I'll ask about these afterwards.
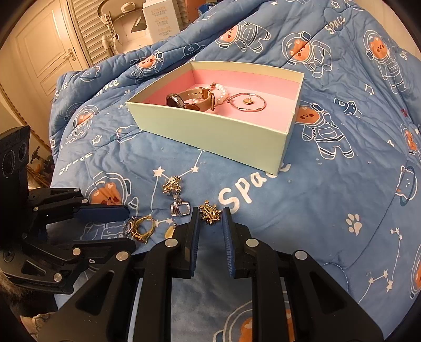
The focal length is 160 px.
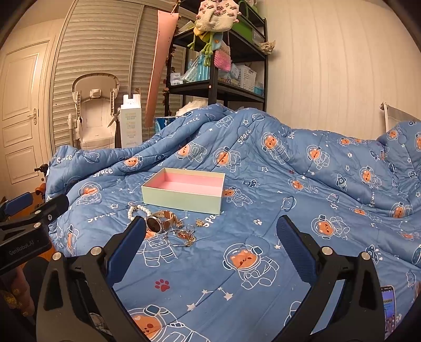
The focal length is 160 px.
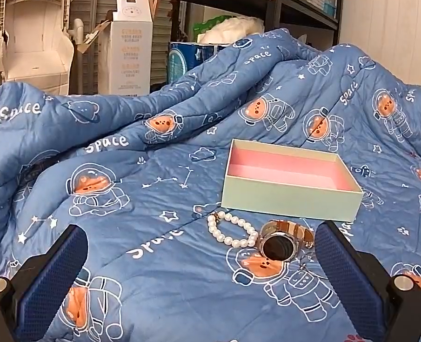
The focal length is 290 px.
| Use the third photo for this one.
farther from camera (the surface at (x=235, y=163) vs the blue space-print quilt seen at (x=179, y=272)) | the surface at (x=235, y=163) |
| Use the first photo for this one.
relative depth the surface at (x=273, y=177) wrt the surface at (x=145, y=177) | -2 centimeters |
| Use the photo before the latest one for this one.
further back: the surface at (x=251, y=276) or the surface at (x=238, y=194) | the surface at (x=238, y=194) |
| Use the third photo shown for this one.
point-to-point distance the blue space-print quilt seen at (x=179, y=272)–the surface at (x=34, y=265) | 20 centimeters |
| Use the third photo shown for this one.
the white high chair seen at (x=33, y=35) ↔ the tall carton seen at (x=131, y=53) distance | 87 centimeters |
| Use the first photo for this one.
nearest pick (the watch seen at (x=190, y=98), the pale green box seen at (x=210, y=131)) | the pale green box |
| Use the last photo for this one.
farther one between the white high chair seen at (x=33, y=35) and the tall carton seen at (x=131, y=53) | the white high chair |
